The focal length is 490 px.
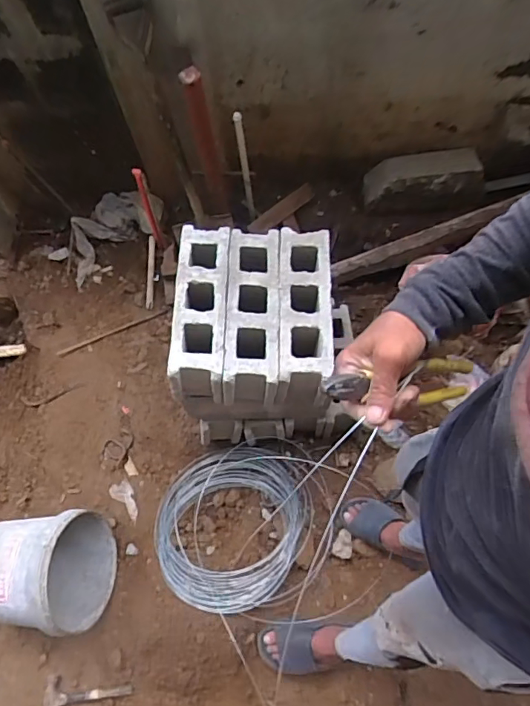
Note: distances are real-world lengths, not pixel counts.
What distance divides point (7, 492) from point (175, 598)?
0.85 meters

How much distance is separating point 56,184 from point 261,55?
0.94m

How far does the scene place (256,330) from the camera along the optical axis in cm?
112.0

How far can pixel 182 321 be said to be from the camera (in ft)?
3.70

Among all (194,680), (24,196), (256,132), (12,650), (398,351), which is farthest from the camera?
(24,196)

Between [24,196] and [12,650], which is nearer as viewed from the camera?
[12,650]

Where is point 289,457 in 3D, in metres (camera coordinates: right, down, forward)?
(0.077, 0.335, 1.557)

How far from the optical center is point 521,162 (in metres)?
1.78

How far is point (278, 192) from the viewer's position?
1.95 metres

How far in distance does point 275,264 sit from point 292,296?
4.02 inches

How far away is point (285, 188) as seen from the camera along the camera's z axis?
6.462 feet

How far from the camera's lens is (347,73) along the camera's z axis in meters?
1.59

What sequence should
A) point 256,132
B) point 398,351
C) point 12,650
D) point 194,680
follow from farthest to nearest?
point 256,132 > point 12,650 > point 194,680 > point 398,351

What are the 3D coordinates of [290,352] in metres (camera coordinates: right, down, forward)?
(0.058, -0.001, 1.103)

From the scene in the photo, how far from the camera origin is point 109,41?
1.43 meters

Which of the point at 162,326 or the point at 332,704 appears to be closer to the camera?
the point at 332,704

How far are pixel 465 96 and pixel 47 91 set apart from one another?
1396 mm

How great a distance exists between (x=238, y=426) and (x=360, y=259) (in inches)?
28.14

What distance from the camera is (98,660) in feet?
4.61

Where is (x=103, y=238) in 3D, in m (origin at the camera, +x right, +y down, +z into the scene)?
(-0.668, -0.474, 2.021)

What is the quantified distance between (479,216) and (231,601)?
146.6cm

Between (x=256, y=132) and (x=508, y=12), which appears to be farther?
(x=256, y=132)

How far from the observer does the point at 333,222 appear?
2.03 meters
